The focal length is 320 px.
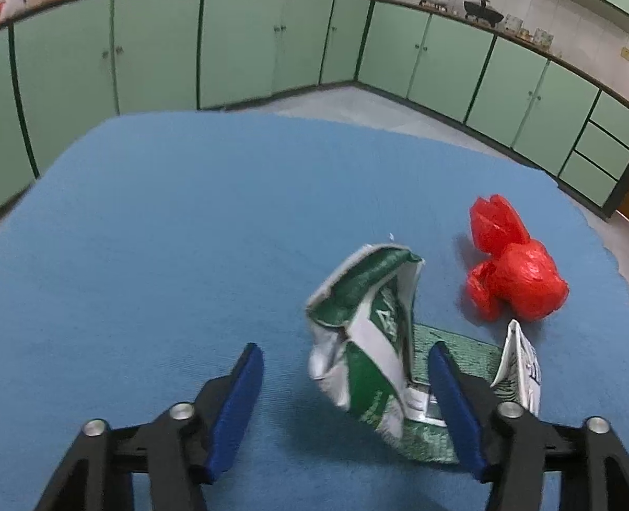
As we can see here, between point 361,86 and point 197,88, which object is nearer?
point 197,88

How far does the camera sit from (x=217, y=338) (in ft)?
0.456

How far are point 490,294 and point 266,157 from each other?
0.651ft

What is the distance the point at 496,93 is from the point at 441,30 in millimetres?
550

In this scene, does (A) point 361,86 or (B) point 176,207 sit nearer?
(B) point 176,207

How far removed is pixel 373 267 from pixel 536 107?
2.065 metres

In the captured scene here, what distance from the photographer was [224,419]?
7.4cm

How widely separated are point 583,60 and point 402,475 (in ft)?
8.647

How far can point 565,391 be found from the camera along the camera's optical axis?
5.13 inches

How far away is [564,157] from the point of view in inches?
57.03

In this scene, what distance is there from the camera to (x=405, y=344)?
117 millimetres

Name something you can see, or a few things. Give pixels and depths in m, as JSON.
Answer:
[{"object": "blue mat", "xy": [163, 248], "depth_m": 0.173}, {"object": "red plastic bag", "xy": [513, 274], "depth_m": 0.146}]

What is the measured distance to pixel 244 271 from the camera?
6.64 inches

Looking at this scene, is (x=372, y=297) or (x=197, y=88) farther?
(x=197, y=88)

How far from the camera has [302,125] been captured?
0.311 metres

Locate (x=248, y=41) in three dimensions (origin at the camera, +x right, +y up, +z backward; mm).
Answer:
(-368, 1100, -1363)

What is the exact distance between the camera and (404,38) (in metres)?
1.774

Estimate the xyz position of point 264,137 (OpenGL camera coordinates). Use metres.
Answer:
(-0.048, 0.110, -0.283)
